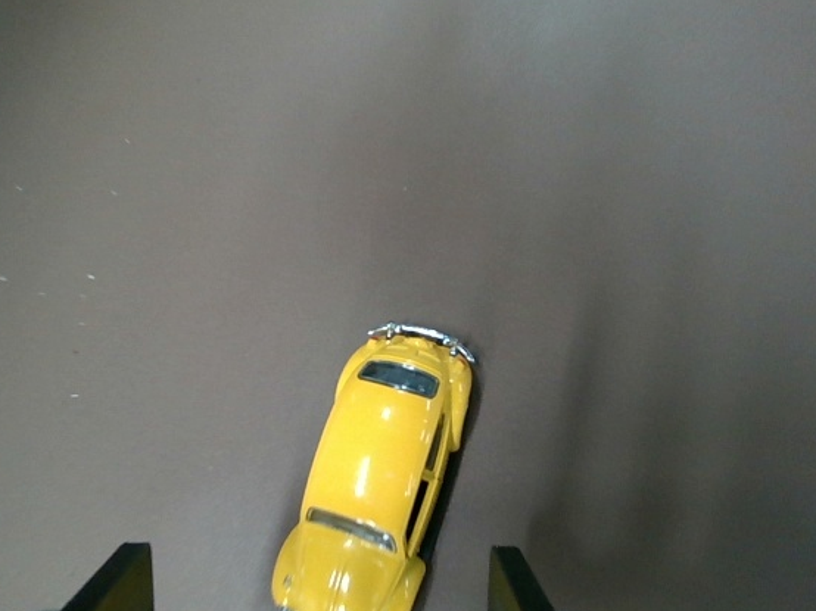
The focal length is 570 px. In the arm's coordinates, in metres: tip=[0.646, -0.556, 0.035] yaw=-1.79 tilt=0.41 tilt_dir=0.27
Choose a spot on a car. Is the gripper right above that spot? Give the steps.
Car: pixel (376, 491)
Going straight down, the gripper lands at: (328, 556)
Offset right in the image ≈ 0.015 m
Offset up in the image ≈ 0.019 m
Image right, in the arm's axes = (cos(yaw), sin(yaw)) = (cos(-1.79), sin(-1.79)) = (-0.217, -0.976)
Image up, in the arm's axes = (-sin(yaw), cos(yaw)) = (0.976, -0.217)
Move = offset right · image right + offset up · image up = 0.015 · (-0.217, -0.976) + 0.019 · (0.976, -0.217) = (0.015, -0.019) m
Target = tip + move = (0.646, -0.556) + (0.015, -0.019) = (0.661, -0.575) m
Length of the move = √(0.015² + (-0.019)²) = 0.024 m
Lined up (within 0.02 m)? 0.024 ≥ 0.02, so no
